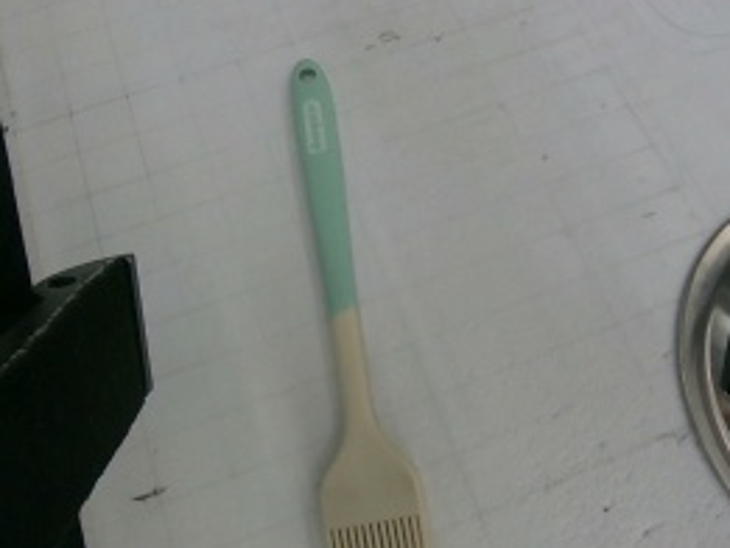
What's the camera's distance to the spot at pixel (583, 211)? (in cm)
22.9 cm

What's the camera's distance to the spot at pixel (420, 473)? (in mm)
202 mm

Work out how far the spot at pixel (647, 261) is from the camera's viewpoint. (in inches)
8.8 in

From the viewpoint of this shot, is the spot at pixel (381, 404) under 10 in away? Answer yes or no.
yes

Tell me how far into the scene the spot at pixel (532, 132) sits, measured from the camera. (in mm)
240 mm

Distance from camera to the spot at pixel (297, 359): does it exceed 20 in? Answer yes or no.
no

